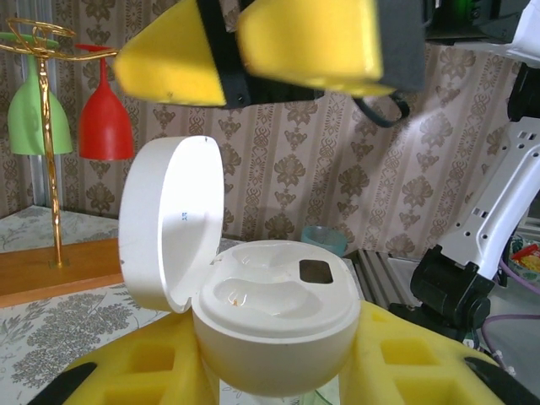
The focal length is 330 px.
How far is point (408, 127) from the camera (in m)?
0.673
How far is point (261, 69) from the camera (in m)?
0.091
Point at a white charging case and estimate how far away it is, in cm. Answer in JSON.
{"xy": [276, 320], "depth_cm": 6.2}
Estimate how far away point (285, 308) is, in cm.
6.5
